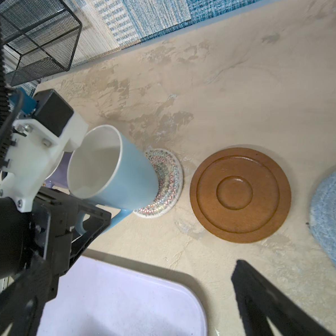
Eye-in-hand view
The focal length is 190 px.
How far ahead of the fingertips, along the gripper's axis, is the lacy coaster seen at (168, 186)? Answer in inches. -> 7.0 inches
Does reaching the lacy coaster seen at (168, 186) mean moving the hand left or right? -> Right
